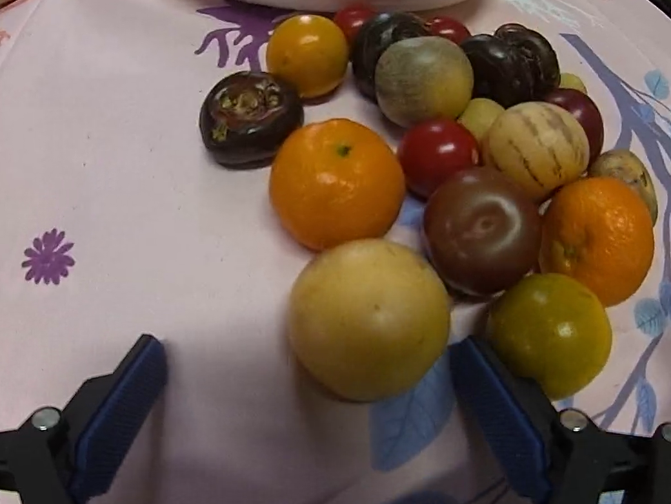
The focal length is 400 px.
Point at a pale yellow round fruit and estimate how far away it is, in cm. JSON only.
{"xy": [368, 309], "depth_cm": 9.6}
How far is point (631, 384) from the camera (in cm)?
10.6
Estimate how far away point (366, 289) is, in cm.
9.8
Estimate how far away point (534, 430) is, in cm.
6.6
